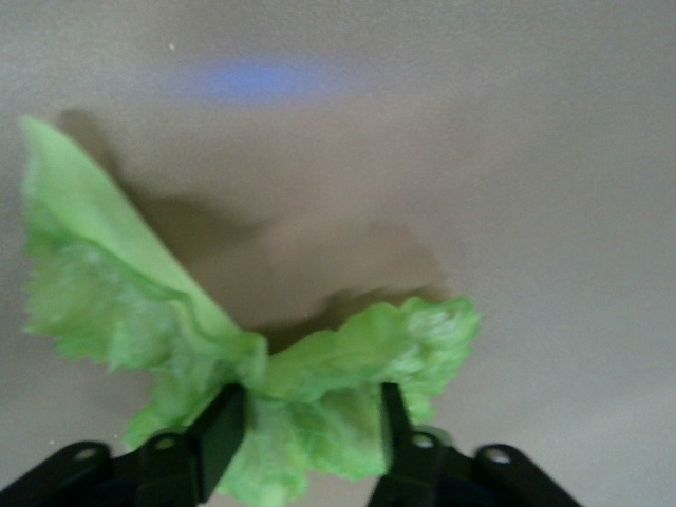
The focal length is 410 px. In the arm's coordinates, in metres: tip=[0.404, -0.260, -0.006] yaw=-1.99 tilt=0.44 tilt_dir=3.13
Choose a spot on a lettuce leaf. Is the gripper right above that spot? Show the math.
Lettuce leaf: at (264, 370)
Where the gripper would land: (313, 404)
Error right in the picture ≈ -0.017 m
Error up in the picture ≈ 0.037 m
Picture right, in the arm's axes = (cos(yaw), sin(yaw)) = (cos(-1.99), sin(-1.99)) = (-0.407, -0.913)
Picture up, in the arm's axes = (-sin(yaw), cos(yaw)) = (0.913, -0.407)
Move = error right · picture right + error up · picture up = -0.017 · (-0.407, -0.913) + 0.037 · (0.913, -0.407) = (0.041, 0.000) m
Goal = tip + move = (0.404, -0.260) + (0.041, 0.000) = (0.445, -0.260) m
Distance to move = √(0.041² + 0.000²) = 0.041 m
Lined up (within 0.02 m)? 0.041 ≥ 0.02, so no
